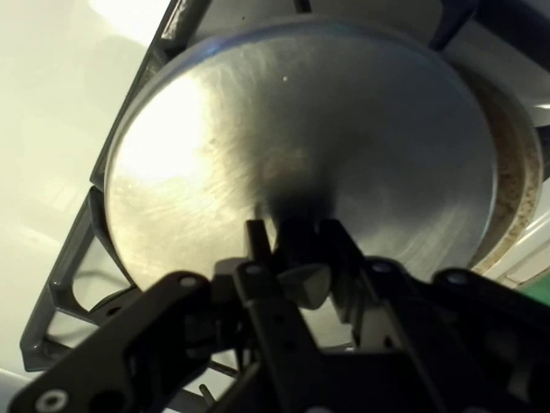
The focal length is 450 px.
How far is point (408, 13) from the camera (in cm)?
24.9
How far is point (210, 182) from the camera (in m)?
0.163
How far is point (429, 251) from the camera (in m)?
0.177
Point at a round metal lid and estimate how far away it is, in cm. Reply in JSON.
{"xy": [310, 117], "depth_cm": 14.9}
